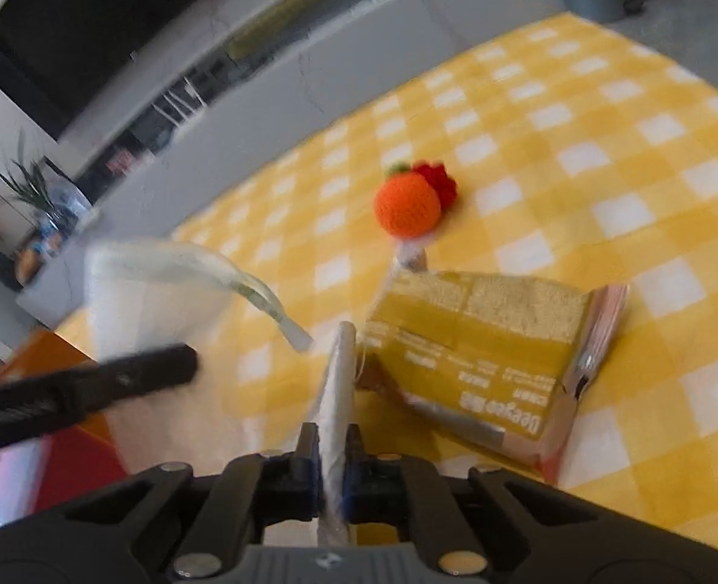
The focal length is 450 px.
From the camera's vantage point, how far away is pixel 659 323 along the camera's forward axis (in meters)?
0.162

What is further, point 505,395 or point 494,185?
point 494,185

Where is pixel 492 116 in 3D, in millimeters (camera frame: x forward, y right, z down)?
(318, 103, -136)

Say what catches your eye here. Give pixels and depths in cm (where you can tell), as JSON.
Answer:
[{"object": "yellow packet", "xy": [483, 355]}, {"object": "orange crocheted fruit", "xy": [406, 205], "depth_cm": 26.8}]

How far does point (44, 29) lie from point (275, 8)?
966mm

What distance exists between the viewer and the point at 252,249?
39.1 centimetres

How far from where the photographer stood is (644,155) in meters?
0.216

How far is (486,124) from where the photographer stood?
0.315 metres

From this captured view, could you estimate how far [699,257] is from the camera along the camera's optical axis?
165 millimetres

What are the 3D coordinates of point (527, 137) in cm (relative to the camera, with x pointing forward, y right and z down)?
(27.9, 11.4, -10.6)

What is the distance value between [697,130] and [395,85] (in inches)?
56.68

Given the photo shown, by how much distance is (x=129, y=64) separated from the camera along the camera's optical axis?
5.069 feet

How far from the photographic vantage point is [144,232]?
1.892 m

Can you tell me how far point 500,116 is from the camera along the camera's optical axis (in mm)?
311

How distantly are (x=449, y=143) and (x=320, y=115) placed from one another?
54.11 inches

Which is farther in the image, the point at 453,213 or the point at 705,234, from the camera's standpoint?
the point at 453,213

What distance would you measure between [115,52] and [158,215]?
75.3cm

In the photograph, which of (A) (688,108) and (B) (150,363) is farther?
(A) (688,108)
